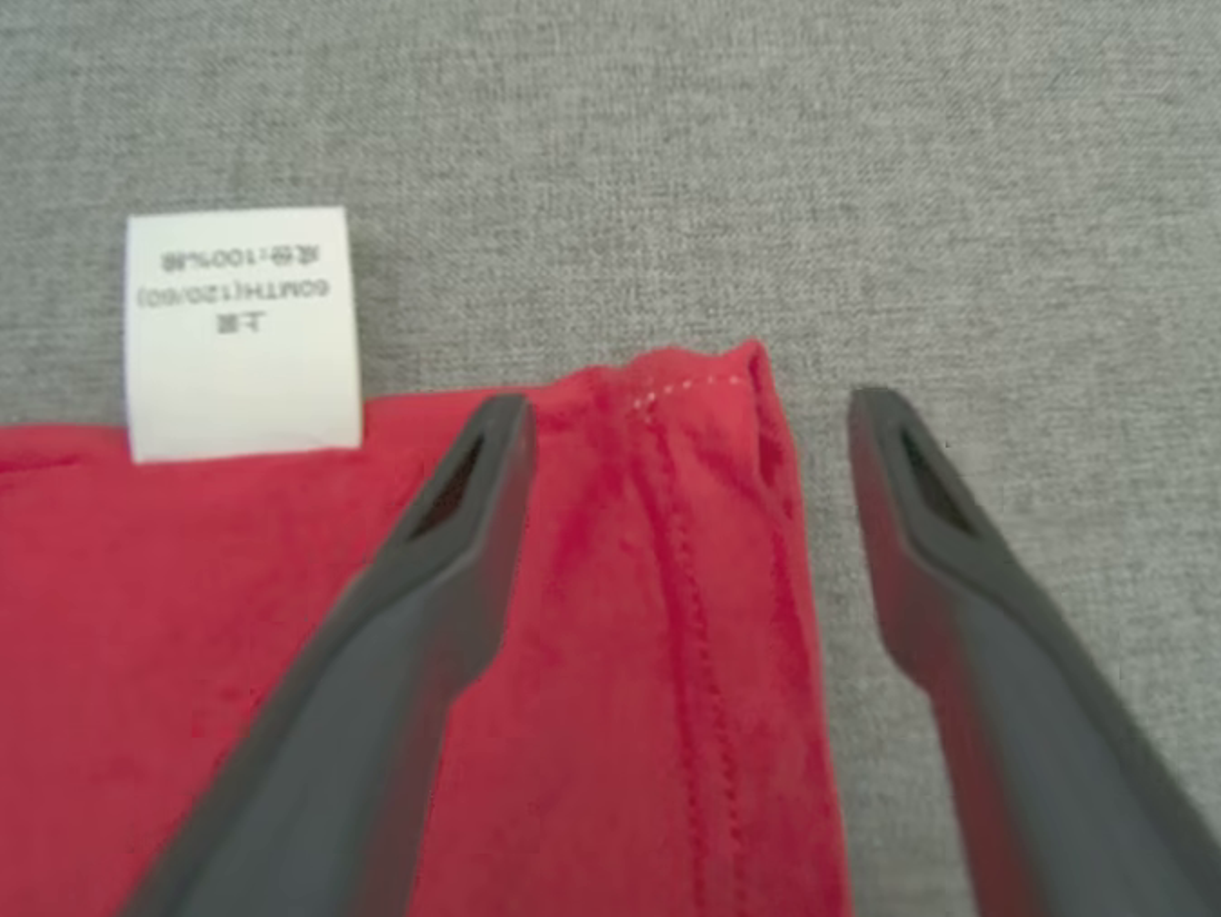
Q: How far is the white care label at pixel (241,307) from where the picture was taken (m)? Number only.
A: 0.108
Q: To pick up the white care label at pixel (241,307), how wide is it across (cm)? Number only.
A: 2.6
